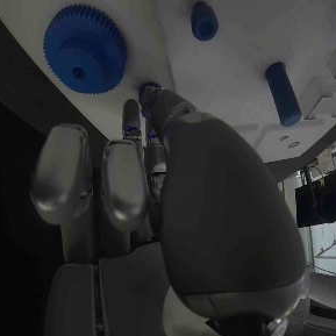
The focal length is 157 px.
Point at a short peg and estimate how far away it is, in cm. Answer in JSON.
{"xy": [204, 20], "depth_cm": 6.2}
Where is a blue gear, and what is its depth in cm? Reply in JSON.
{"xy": [84, 44], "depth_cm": 7.6}
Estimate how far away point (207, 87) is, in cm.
12.3
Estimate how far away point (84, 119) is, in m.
0.17
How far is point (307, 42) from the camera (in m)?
0.08
